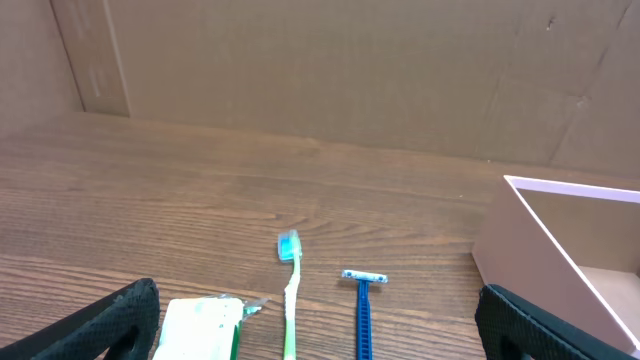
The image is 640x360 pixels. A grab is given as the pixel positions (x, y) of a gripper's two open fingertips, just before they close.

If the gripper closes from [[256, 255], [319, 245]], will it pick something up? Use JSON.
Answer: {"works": true}

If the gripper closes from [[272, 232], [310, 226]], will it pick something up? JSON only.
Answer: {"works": false, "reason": "misses"}

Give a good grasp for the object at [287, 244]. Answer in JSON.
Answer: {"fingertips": [[268, 255], [310, 252]]}

